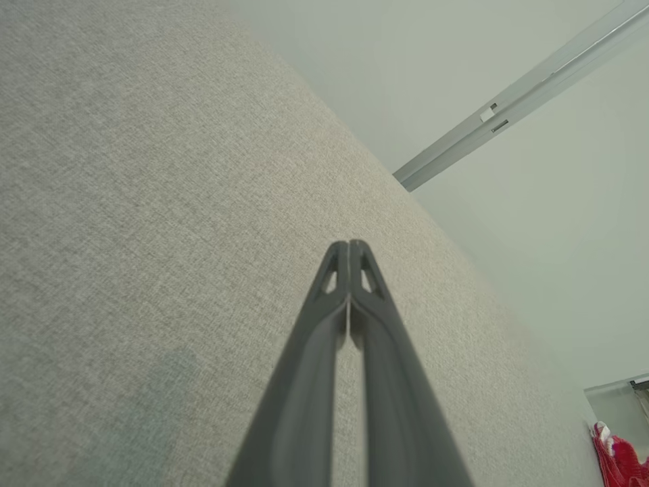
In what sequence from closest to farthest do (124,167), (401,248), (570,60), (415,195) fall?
1. (124,167)
2. (401,248)
3. (570,60)
4. (415,195)

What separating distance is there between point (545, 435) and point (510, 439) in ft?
0.32

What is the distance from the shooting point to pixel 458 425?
0.25 m

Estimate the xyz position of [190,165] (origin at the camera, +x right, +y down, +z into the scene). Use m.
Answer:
(-0.079, -0.047, 0.198)

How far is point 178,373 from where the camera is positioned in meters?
0.15

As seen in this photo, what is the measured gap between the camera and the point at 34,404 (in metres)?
0.11

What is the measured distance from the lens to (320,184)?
0.28 m

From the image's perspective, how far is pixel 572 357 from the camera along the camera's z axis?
1.01m

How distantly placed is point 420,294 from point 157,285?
0.23m

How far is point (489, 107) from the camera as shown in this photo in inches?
24.78

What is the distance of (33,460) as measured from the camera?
10.8 centimetres

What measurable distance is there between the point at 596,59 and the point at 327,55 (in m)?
0.49

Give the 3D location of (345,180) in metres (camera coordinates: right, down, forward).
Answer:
(0.021, -0.061, 0.315)

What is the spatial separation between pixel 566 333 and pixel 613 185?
501 mm

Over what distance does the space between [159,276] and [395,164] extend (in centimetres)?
67.3

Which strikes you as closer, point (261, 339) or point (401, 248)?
point (261, 339)

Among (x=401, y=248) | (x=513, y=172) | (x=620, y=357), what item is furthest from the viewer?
(x=620, y=357)

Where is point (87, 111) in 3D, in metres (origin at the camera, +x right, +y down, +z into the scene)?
(-0.123, -0.069, 0.170)

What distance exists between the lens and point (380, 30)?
23.22 inches

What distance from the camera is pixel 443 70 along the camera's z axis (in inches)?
23.94

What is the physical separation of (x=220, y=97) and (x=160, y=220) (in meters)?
0.12

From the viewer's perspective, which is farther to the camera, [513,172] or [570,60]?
[513,172]

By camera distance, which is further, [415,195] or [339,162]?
[415,195]
